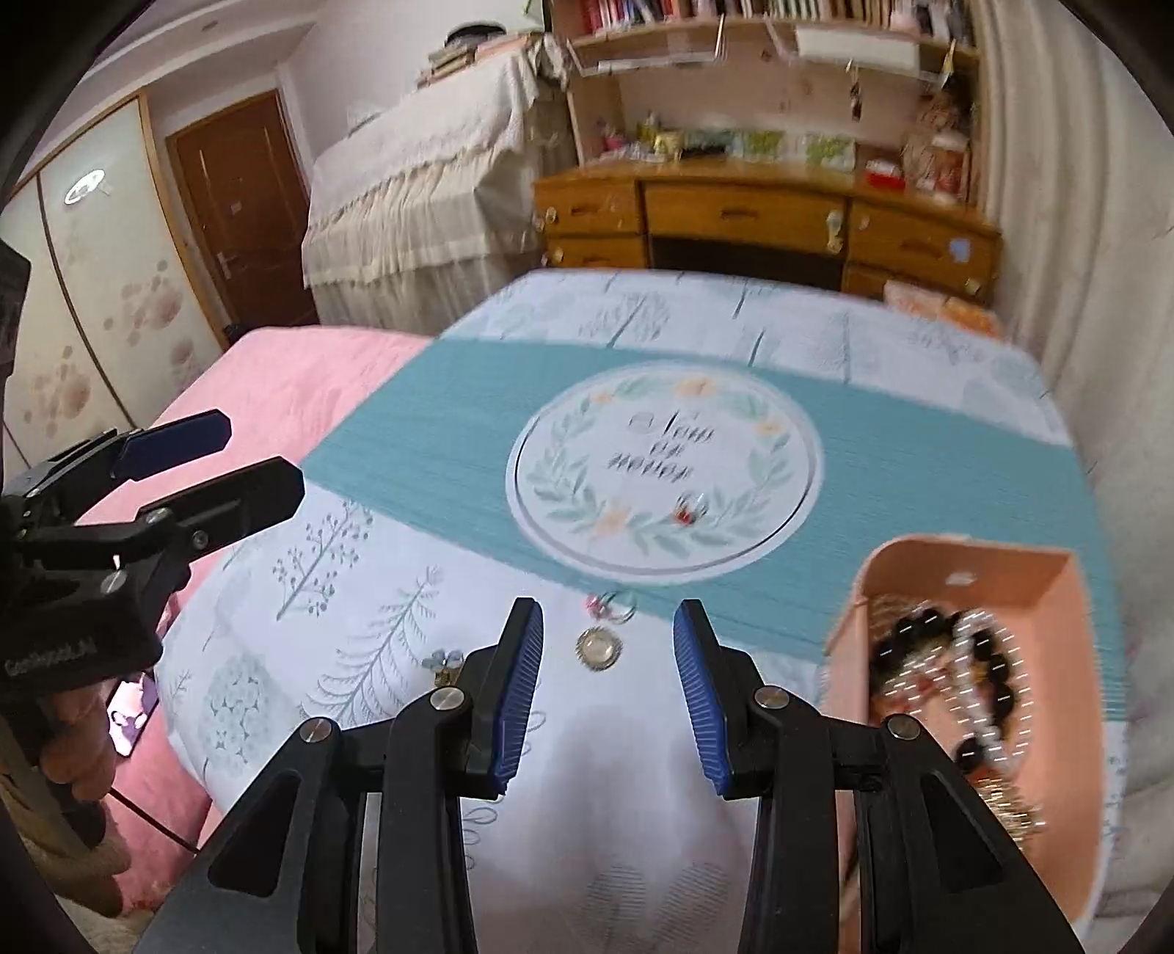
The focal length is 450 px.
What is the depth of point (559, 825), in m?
0.151
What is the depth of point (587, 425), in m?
0.320
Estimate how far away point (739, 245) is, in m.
0.921
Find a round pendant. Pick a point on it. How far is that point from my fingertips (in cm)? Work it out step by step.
Where the fingertips would meet: pixel (611, 627), depth ~ 12.9 cm
Round pendant: pixel (596, 647), depth ~ 20.6 cm
Ahead = object depth - fingertip depth = 20.6 - 12.9 = 7.7 cm
Right of the fingertips ~ -0.6 cm
Down from the fingertips ~ 3.2 cm
Distance = sqrt(ahead**2 + right**2 + down**2) = sqrt(7.7**2 + (-0.6)**2 + 3.2**2) = 8.4 cm
